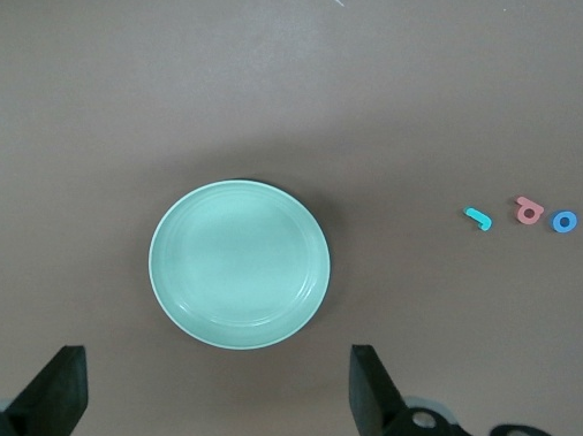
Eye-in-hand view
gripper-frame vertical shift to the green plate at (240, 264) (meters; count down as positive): 0.054
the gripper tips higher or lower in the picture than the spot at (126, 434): higher
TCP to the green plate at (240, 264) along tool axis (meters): 0.335
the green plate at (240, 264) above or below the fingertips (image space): above
